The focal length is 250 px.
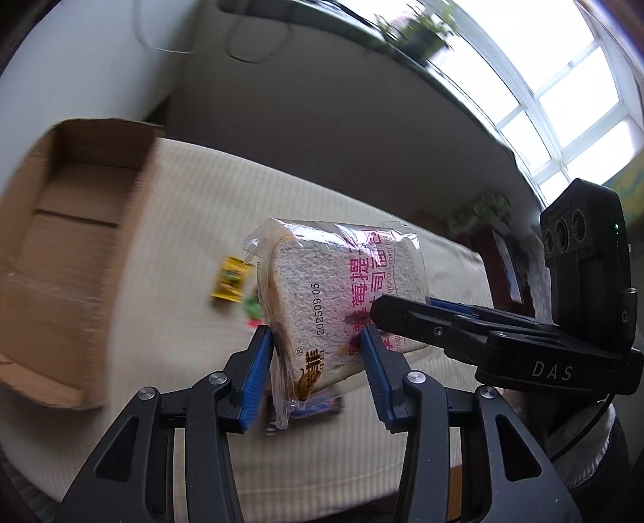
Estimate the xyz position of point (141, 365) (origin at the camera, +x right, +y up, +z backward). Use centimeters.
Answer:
(-14.5, -8.2, -15.1)

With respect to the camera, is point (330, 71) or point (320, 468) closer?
point (320, 468)

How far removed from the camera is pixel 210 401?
0.202 ft

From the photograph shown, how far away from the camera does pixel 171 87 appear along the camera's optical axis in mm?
406

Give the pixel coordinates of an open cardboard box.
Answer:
(60, 250)

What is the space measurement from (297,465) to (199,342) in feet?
0.480

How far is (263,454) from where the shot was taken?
0.547 ft

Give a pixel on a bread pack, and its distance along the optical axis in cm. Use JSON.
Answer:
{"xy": [342, 290], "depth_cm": 11.3}

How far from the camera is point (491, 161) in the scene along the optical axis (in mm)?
638

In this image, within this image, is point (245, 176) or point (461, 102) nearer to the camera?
point (245, 176)

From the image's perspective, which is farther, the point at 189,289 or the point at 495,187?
the point at 495,187

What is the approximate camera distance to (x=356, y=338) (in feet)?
0.377

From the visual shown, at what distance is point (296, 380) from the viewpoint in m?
0.101

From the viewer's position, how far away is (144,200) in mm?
202

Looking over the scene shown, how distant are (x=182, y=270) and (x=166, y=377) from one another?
0.096 meters

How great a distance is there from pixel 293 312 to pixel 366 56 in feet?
1.964

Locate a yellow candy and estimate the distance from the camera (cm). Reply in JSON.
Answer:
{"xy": [230, 278], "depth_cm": 22.1}

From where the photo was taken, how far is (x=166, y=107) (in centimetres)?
48.1

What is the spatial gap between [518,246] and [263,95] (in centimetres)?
126.3

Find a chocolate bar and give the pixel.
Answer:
[316, 409]

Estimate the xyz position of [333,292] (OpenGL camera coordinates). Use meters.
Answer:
(0.007, -0.012, -0.111)
